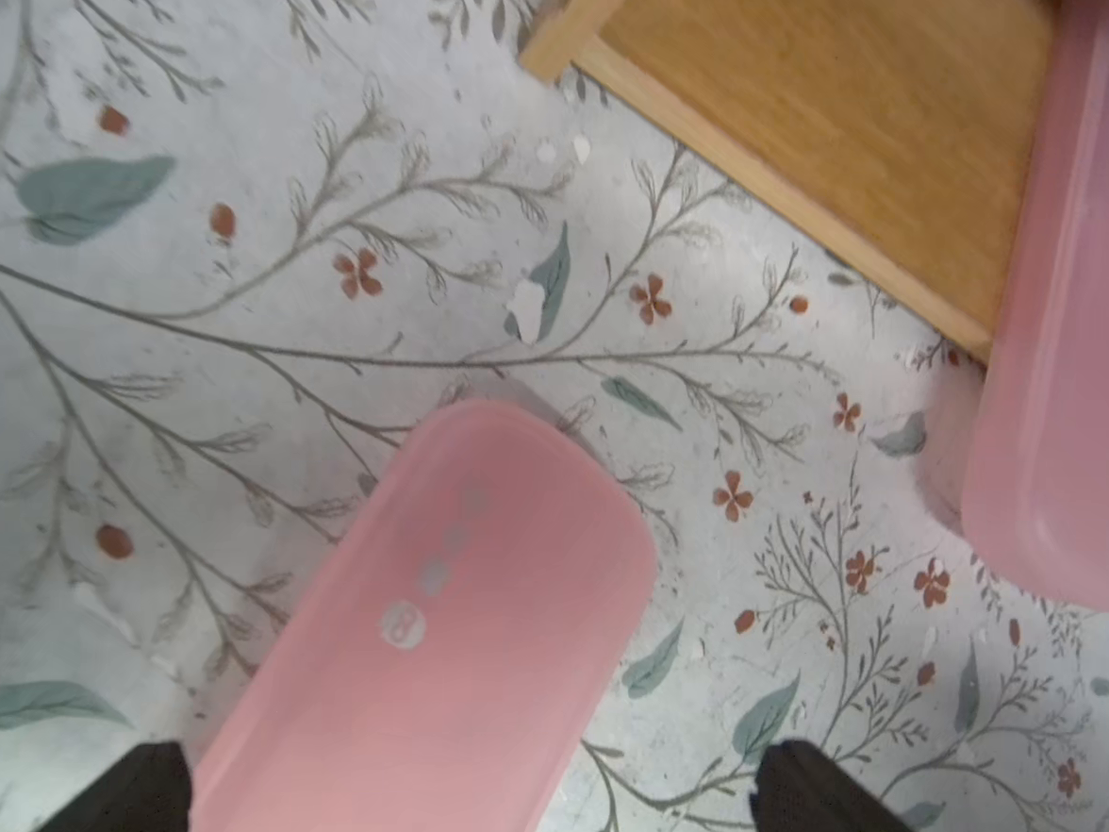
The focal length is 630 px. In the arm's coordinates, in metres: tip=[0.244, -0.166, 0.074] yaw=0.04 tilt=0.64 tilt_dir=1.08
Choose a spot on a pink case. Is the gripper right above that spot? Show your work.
Pink case: pixel (385, 762)
Spot straight below the gripper: (403, 662)
Offset right in the picture ≈ -0.004 m
Offset up in the picture ≈ -0.022 m
Picture right, in the arm's axes = (cos(yaw), sin(yaw)) = (cos(0.04), sin(0.04)) = (0.999, 0.040)
Picture up, in the arm's axes = (-sin(yaw), cos(yaw)) = (-0.040, 0.999)
Move = offset right * picture right + offset up * picture up = -0.004 * (0.999, 0.040) + (-0.022) * (-0.040, 0.999) = (-0.003, -0.022) m
Target = tip + move = (0.244, -0.166) + (-0.003, -0.022) = (0.241, -0.188) m
Length of the move = sqrt((-0.003)^2 + (-0.022)^2) = 0.022 m
Lined up (within 0.02 m)? 0.022 >= 0.02, so no
